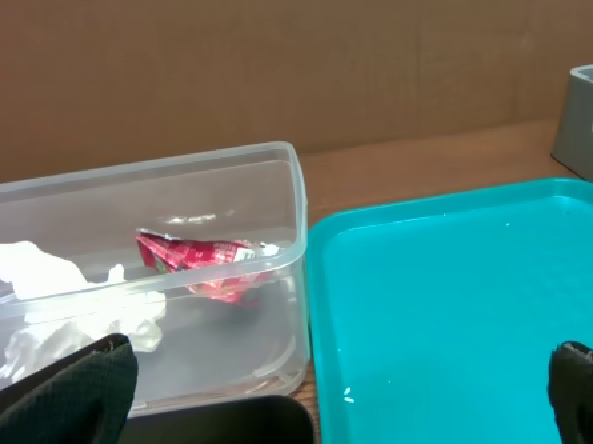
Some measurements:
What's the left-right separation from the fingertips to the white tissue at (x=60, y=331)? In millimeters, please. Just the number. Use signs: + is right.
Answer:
-189
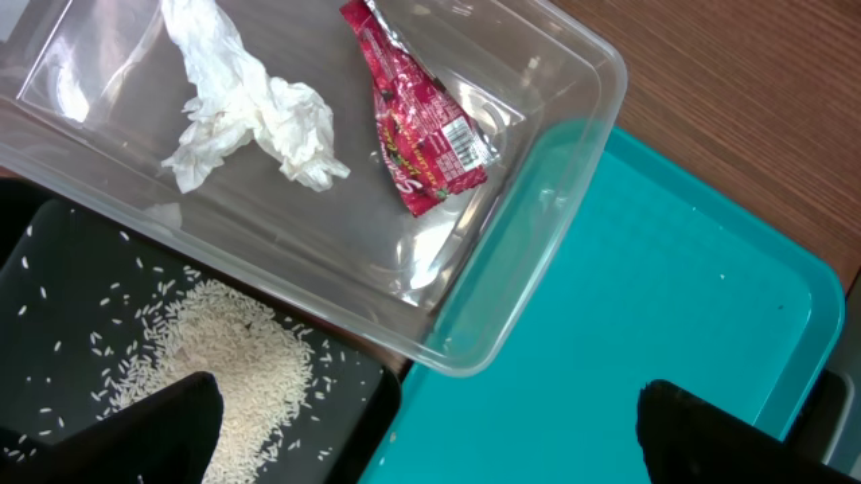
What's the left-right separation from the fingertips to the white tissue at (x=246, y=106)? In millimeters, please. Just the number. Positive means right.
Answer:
-102
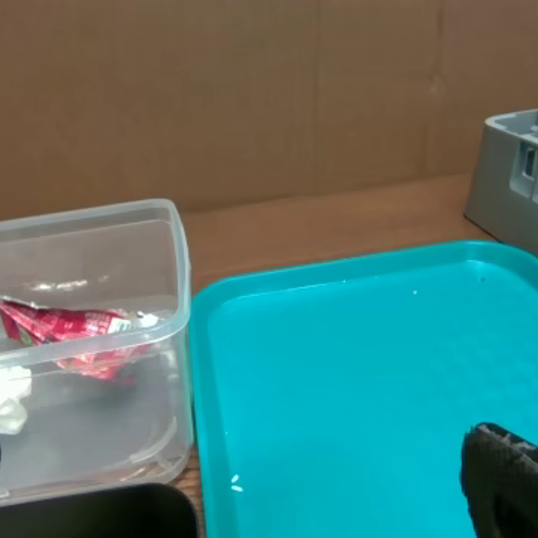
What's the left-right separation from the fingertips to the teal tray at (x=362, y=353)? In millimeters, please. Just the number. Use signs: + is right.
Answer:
96
